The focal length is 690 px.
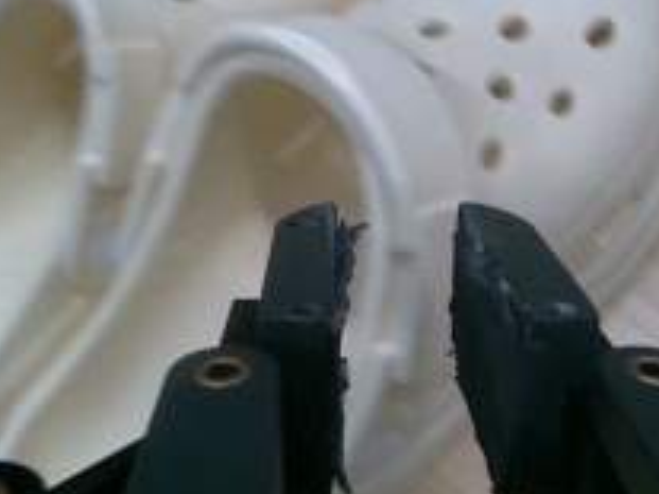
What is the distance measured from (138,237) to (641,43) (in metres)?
0.14

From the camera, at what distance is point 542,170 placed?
16.2cm

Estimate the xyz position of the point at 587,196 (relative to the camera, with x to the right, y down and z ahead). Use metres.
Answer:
(0.063, -0.012, 0.166)

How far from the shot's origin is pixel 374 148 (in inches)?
5.10

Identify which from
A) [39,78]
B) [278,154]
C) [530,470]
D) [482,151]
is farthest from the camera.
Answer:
[39,78]

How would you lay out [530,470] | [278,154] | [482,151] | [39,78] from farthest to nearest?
[39,78] → [278,154] → [482,151] → [530,470]

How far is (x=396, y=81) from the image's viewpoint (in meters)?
0.14

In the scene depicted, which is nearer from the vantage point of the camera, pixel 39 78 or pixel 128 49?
pixel 128 49

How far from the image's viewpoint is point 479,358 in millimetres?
88

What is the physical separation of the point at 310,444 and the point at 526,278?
3.2cm

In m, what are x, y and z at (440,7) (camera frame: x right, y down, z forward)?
(0.030, -0.064, 0.182)

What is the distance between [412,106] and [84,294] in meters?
0.11

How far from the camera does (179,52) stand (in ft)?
0.63

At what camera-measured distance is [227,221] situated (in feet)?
0.65

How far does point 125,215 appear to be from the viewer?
0.18 meters

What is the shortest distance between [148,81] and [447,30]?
7.9 centimetres

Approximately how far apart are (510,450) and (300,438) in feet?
0.08

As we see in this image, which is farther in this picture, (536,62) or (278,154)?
(278,154)

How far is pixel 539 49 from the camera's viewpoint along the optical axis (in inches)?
6.72

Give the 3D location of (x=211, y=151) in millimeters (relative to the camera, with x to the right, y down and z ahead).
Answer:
(-30, -25, 178)

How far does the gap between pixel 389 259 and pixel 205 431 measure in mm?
75

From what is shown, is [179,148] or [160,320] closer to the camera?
[179,148]

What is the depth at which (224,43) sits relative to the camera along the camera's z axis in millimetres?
151
